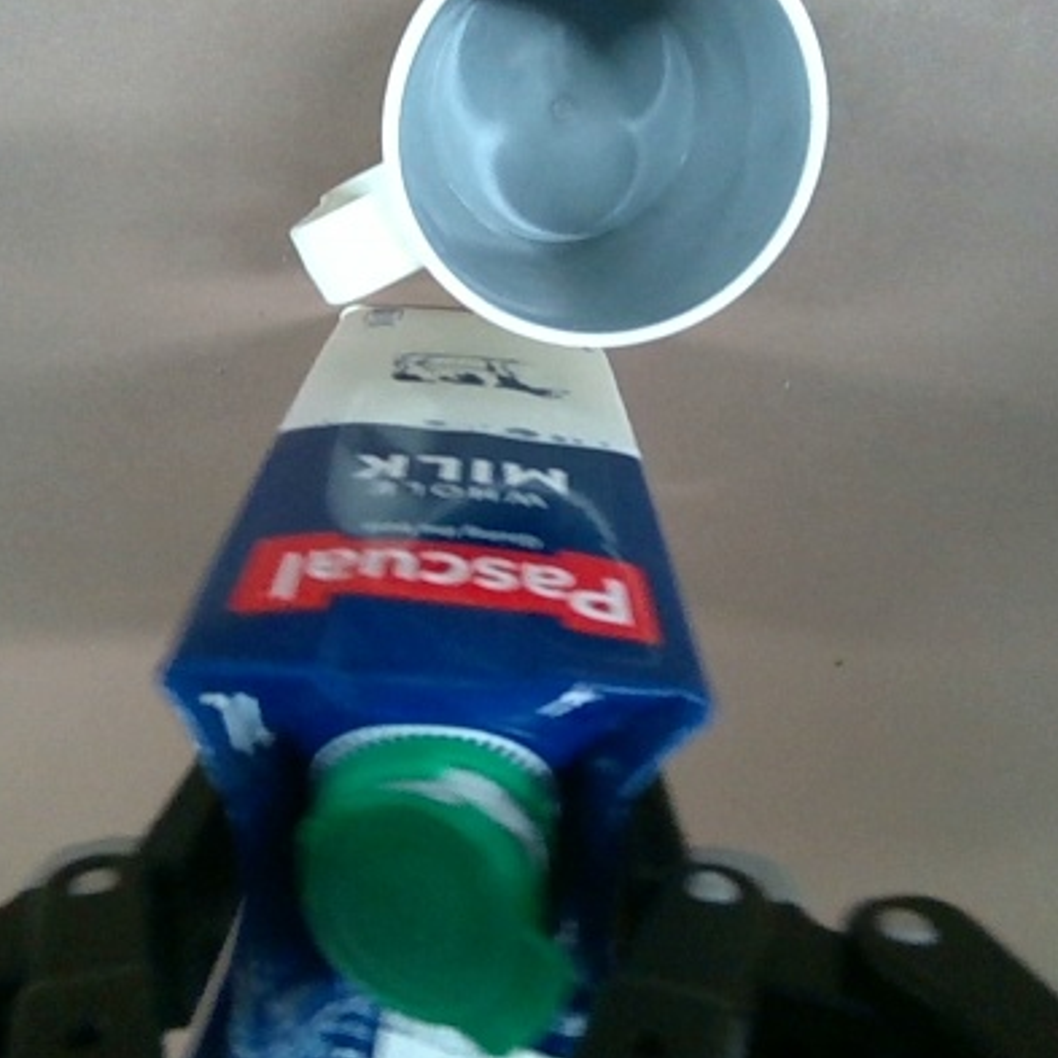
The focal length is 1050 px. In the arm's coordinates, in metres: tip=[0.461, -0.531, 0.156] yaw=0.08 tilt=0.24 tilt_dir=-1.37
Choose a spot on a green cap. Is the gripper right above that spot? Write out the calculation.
Green cap: at (432, 889)
Spot straight below the gripper: (430, 828)
Offset right in the picture ≈ 0.002 m
Offset up in the picture ≈ 0.025 m (measured parallel to the ground, though from here the point appears below the landing spot)
Picture right, in the arm's axes = (cos(yaw), sin(yaw)) = (cos(0.08), sin(0.08)) = (0.997, 0.080)
Picture up, in the arm's axes = (-sin(yaw), cos(yaw)) = (-0.080, 0.997)
Move = offset right * picture right + offset up * picture up = 0.002 * (0.997, 0.080) + 0.025 * (-0.080, 0.997) = (0.000, 0.025) m
Goal = tip + move = (0.461, -0.531) + (0.000, 0.025) = (0.461, -0.506) m
Distance to move = sqrt(0.000^2 + 0.025^2) = 0.025 m
Lined up (within 0.02 m)? 0.025 >= 0.02, so no
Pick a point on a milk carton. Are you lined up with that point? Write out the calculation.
Milk carton: at (448, 585)
Spot straight below the gripper: (430, 828)
Offset right in the picture ≈ 0.004 m
Offset up in the picture ≈ 0.049 m
Picture right, in the arm's axes = (cos(yaw), sin(yaw)) = (cos(0.08), sin(0.08)) = (0.997, 0.080)
Picture up, in the arm's axes = (-sin(yaw), cos(yaw)) = (-0.080, 0.997)
Move = offset right * picture right + offset up * picture up = 0.004 * (0.997, 0.080) + 0.049 * (-0.080, 0.997) = (0.000, 0.049) m
Goal = tip + move = (0.461, -0.531) + (0.000, 0.049) = (0.461, -0.482) m
Distance to move = sqrt(0.000^2 + 0.049^2) = 0.049 m
Lined up (within 0.02 m)? 0.049 >= 0.02, so no
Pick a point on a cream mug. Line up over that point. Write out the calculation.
Cream mug: at (598, 114)
Spot straight below the gripper: (430, 828)
Offset right in the picture ≈ 0.045 m
Offset up in the picture ≈ 0.103 m
Picture right, in the arm's axes = (cos(yaw), sin(yaw)) = (cos(0.08), sin(0.08)) = (0.997, 0.080)
Picture up, in the arm's axes = (-sin(yaw), cos(yaw)) = (-0.080, 0.997)
Move = offset right * picture right + offset up * picture up = 0.045 * (0.997, 0.080) + 0.103 * (-0.080, 0.997) = (0.037, 0.106) m
Goal = tip + move = (0.461, -0.531) + (0.037, 0.106) = (0.498, -0.425) m
Distance to move = sqrt(0.037^2 + 0.106^2) = 0.112 m
Lined up before the move (within 0.02 m)? 0.112 >= 0.02, so no
